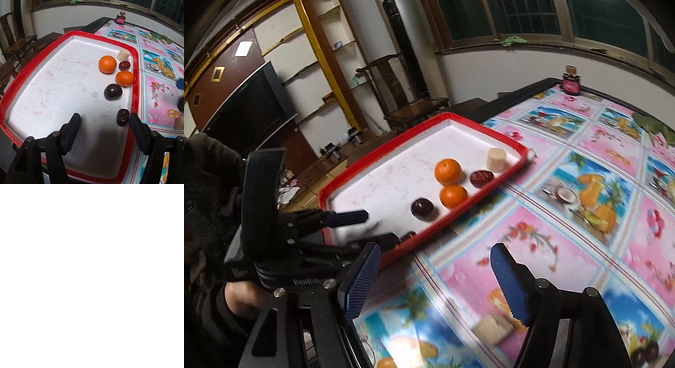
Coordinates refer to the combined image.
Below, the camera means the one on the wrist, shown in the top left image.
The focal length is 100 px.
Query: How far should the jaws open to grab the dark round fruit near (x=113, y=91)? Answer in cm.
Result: 3.0 centimeters.
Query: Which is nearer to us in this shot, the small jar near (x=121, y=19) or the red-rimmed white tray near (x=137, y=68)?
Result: The red-rimmed white tray.
